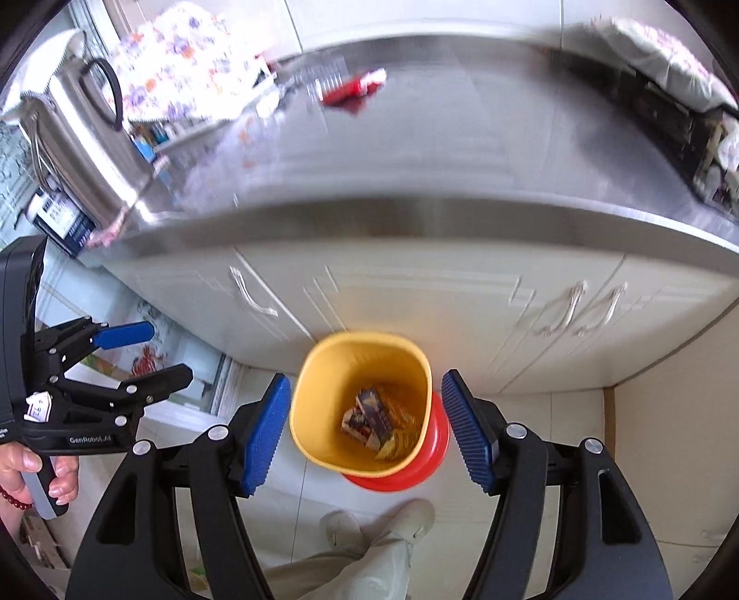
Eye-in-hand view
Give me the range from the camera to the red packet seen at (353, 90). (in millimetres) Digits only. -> 285
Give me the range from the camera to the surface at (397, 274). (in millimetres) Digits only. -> 301
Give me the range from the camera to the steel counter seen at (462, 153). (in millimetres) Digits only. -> 194
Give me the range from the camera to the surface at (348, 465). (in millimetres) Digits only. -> 416
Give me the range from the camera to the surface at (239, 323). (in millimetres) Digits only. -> 540
